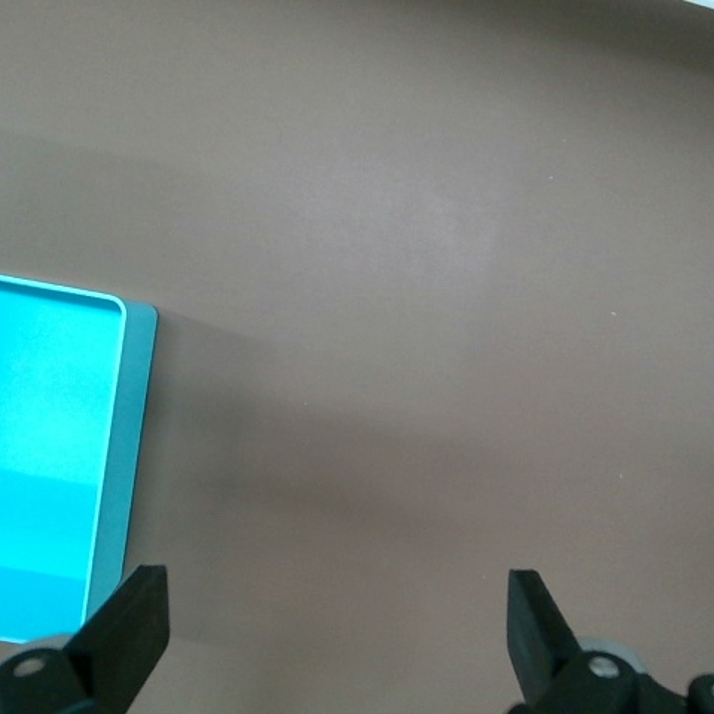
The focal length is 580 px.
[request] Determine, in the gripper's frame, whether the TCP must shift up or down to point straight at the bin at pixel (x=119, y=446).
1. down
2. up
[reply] 1. down
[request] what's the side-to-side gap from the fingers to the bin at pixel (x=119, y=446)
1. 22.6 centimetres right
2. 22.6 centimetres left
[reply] 2. 22.6 centimetres left
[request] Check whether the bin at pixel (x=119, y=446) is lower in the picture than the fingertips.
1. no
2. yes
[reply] 1. no
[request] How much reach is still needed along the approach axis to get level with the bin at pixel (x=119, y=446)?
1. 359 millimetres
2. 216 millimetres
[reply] 1. 359 millimetres
